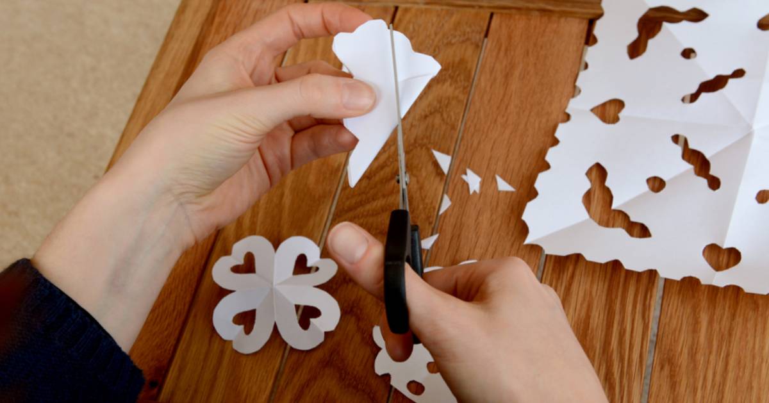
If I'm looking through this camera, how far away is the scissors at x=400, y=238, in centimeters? 47.1
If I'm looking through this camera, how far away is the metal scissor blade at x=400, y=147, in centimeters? 52.0
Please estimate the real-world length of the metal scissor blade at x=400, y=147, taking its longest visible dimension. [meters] 0.097
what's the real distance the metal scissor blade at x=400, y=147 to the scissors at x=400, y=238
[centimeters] 6.7
